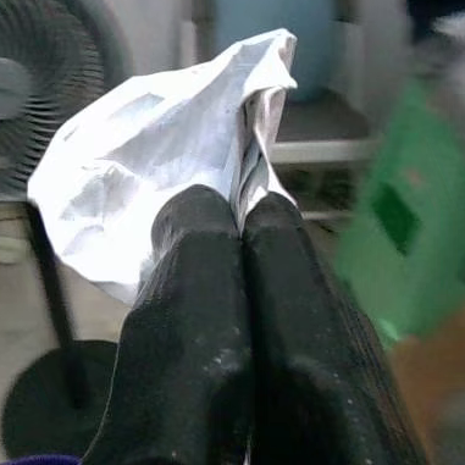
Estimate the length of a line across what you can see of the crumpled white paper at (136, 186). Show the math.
True size ≈ 6.7 cm
Edges: (51, 244), (294, 81)
Size in pixels = √((294 - 51)² + (244 - 81)²) = 293 px
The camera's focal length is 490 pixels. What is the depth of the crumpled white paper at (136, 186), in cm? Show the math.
Depth = focal length × true size / size in pixels = 490 × 6.7 / 293 = 11.2 cm
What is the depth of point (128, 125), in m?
0.121
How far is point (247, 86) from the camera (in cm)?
10.9
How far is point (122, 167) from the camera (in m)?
0.118
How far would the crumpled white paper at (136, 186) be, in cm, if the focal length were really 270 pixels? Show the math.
Depth = focal length × true size / size in pixels = 270 × 6.7 / 293 = 6.2 cm
